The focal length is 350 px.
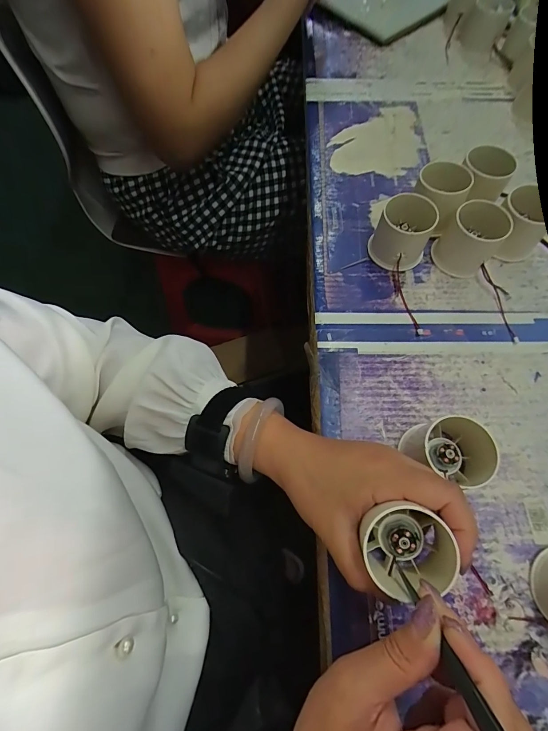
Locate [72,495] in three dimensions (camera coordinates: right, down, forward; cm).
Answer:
(-10.7, 6.9, 18.4)

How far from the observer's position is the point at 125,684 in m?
0.184

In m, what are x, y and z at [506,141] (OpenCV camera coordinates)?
(0.288, -0.278, 0.429)

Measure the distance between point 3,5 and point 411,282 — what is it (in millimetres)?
587

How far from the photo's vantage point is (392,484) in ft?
0.688

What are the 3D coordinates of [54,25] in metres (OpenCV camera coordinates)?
(-0.243, -0.377, 0.383)

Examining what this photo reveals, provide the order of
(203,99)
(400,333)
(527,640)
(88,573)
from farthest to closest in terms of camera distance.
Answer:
(203,99), (400,333), (527,640), (88,573)

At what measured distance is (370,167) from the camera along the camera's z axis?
0.414 m

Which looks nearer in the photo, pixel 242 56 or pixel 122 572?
pixel 122 572

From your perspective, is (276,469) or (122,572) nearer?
(122,572)

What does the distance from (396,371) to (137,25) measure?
14.66 inches

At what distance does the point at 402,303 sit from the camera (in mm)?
343

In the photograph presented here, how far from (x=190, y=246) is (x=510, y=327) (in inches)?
19.49

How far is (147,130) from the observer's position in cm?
53.6

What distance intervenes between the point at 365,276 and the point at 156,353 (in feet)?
0.721

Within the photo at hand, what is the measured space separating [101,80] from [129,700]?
23.65 inches

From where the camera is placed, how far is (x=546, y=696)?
0.744 feet

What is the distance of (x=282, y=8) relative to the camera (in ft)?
1.345

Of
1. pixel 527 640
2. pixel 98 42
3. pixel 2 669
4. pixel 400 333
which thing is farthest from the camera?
pixel 98 42

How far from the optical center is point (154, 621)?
0.702 feet

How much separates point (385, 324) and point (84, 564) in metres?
0.296

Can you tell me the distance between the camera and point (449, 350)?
1.060 feet

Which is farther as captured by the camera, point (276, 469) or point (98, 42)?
point (98, 42)
